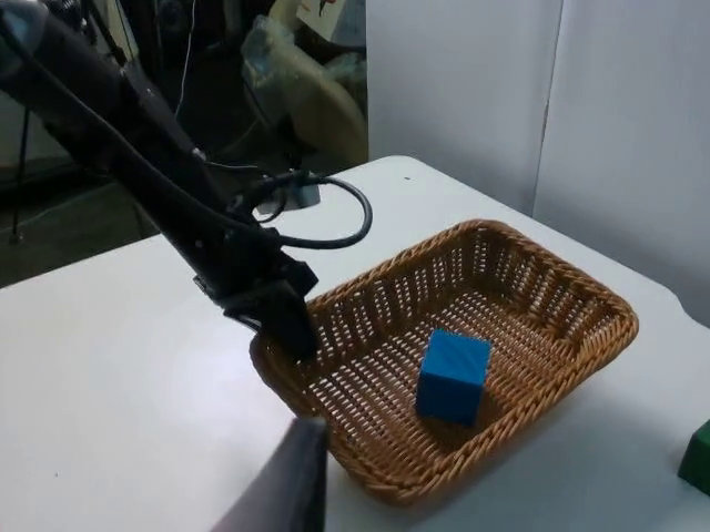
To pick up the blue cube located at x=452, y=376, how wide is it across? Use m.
0.052

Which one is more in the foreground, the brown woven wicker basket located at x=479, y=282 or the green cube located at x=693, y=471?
green cube

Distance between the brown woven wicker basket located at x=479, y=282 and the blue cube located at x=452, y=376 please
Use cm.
19.3

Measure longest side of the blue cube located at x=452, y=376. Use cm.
7.2

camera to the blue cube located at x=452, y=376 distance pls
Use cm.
55.3

